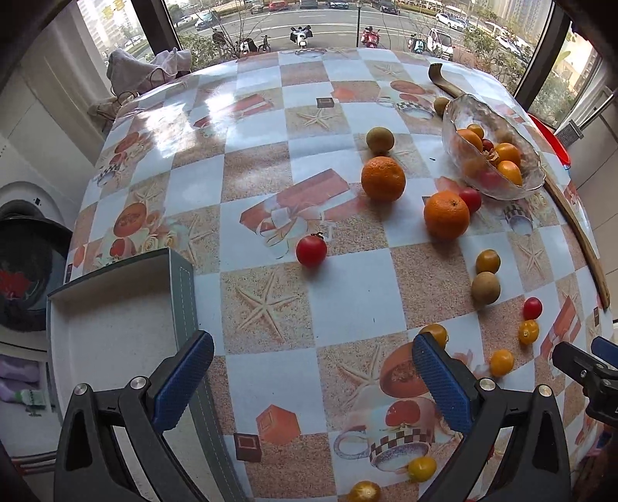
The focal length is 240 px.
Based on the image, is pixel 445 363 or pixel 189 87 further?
pixel 189 87

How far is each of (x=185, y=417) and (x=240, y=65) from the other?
1.502 ft

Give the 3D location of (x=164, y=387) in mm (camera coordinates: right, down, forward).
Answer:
(-51, 43, 63)

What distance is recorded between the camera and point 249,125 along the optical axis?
0.23 metres

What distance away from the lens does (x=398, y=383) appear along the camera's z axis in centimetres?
14.4

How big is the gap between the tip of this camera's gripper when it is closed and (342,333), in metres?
0.04

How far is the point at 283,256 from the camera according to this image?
177 millimetres

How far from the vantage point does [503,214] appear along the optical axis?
7.10 inches

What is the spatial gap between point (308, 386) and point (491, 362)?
14.4 cm

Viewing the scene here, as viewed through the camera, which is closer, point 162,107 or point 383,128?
point 383,128

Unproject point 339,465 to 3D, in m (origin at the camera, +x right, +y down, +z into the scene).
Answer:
(0.020, 0.145, 0.125)

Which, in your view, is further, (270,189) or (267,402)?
(270,189)

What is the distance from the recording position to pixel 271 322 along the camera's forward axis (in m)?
0.16

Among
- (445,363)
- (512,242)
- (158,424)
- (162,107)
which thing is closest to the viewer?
(158,424)

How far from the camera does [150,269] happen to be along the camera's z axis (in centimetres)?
16.2

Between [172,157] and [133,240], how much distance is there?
0.348 feet

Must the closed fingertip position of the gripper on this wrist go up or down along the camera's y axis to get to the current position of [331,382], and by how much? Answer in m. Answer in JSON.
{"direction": "down", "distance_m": 0.045}

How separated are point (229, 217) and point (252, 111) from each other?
150mm

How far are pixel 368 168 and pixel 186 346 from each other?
0.542ft

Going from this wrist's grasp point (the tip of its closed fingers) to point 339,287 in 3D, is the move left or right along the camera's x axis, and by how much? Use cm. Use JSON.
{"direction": "right", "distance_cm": 2.0}

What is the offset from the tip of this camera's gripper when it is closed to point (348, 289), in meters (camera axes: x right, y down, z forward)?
(0.027, -0.017, 0.036)

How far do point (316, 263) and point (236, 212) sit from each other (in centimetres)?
8.4

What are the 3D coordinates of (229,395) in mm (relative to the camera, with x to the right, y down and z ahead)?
(-59, 95, 146)

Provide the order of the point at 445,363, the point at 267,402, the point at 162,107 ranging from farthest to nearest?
the point at 162,107, the point at 267,402, the point at 445,363

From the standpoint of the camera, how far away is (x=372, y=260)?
0.566ft

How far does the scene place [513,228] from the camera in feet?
0.57

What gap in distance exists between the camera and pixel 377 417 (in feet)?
0.45
